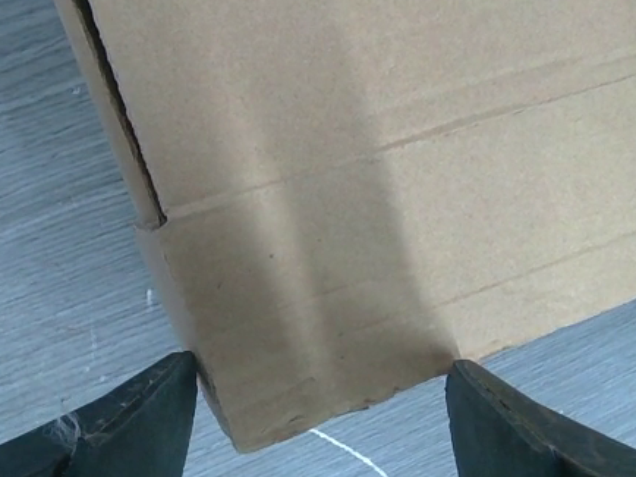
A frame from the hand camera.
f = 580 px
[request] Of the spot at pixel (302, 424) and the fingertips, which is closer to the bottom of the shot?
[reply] the spot at pixel (302, 424)
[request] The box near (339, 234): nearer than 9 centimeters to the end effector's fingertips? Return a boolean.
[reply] true
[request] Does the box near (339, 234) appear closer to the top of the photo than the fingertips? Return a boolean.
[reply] true
